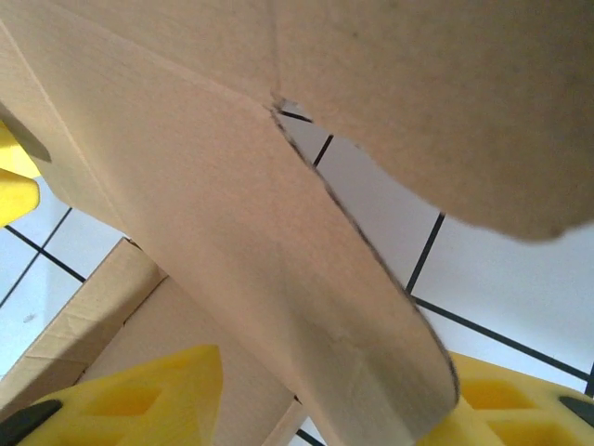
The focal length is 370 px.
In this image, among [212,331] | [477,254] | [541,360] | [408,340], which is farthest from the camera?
[212,331]

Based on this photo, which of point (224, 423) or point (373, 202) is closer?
point (224, 423)

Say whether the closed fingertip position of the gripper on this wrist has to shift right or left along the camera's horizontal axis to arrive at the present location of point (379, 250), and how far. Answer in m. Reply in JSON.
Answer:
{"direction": "right", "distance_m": 0.052}

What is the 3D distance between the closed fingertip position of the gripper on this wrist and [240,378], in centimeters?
15.9

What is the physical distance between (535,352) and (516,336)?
0.01m

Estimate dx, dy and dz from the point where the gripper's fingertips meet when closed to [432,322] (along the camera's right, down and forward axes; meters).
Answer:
(0.079, 0.022, 0.123)

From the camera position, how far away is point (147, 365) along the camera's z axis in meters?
0.08

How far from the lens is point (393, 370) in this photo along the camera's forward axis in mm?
58

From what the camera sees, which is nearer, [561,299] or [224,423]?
[561,299]

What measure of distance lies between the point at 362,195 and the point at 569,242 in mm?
127

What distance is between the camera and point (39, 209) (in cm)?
34.9

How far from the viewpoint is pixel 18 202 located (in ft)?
0.59

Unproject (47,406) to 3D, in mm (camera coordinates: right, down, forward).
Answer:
(-43, 31, 62)

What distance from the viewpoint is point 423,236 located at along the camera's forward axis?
23.8 cm

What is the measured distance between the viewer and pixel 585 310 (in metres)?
0.20

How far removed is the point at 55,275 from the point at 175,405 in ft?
1.01

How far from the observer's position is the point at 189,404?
0.232ft

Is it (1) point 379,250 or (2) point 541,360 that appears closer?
(2) point 541,360

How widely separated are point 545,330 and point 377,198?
125 millimetres

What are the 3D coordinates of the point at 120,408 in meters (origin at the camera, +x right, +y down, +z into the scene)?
(-0.034, 0.035, 0.070)

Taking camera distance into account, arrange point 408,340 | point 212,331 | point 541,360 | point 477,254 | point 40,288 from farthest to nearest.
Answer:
point 40,288 → point 212,331 → point 477,254 → point 541,360 → point 408,340

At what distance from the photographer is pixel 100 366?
0.860 feet

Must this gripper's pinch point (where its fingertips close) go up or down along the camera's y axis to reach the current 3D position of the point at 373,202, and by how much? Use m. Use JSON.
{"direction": "up", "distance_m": 0.052}

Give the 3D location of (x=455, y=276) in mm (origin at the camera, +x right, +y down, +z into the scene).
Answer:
(97, 30, 223)

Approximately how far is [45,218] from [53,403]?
0.34 meters

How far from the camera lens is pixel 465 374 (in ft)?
0.23
